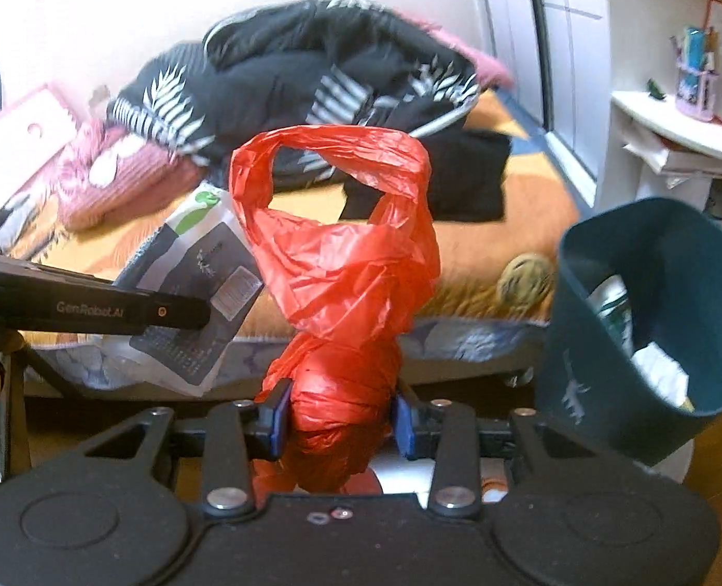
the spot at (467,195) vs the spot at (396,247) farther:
The spot at (467,195).
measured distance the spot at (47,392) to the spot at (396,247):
97cm.
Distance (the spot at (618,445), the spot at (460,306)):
25cm.
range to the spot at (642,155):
59cm.
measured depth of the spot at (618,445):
25cm.
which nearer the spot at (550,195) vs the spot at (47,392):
The spot at (550,195).
